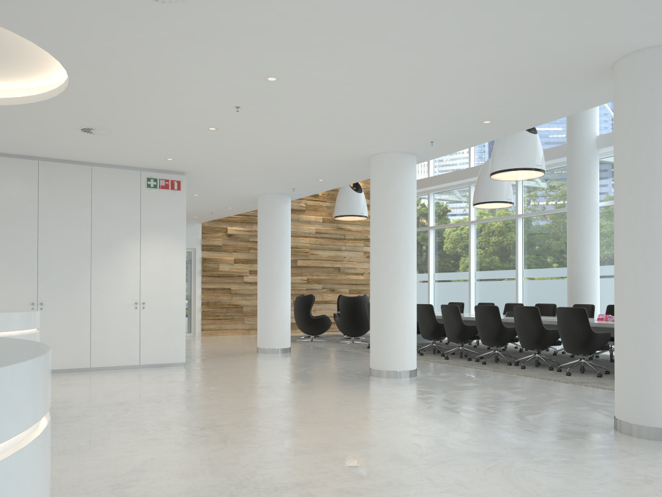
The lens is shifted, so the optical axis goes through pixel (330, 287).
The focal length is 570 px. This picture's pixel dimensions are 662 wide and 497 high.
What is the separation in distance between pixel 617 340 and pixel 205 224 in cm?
1258

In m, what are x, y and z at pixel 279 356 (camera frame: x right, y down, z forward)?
(-0.95, 1.26, 10.63)

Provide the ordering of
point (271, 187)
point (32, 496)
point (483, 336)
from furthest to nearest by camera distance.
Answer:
point (271, 187) → point (483, 336) → point (32, 496)

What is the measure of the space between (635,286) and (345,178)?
586 cm

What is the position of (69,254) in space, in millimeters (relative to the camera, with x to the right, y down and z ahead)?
(-3817, -490, 8369)

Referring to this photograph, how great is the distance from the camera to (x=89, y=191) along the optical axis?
8.51m

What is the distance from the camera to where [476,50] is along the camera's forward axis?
4.60 m

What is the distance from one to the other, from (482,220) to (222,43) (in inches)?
480

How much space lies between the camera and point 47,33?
433cm

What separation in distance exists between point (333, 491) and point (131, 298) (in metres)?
6.36

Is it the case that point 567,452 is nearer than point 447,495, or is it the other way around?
point 447,495

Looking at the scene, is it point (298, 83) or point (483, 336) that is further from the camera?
point (483, 336)

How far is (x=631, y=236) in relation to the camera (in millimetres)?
4637

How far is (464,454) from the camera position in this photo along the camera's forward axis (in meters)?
4.08

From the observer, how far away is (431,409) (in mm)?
5672

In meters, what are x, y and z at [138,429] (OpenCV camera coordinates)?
(-1.63, 1.19, 4.83)

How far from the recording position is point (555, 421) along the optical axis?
5.15 metres

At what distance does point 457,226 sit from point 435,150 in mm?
8994

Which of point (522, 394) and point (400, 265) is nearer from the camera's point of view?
point (522, 394)

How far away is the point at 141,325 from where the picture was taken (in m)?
8.85

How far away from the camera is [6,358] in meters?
1.28

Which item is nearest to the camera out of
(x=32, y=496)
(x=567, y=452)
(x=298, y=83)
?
(x=32, y=496)

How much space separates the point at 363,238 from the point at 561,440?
553 inches
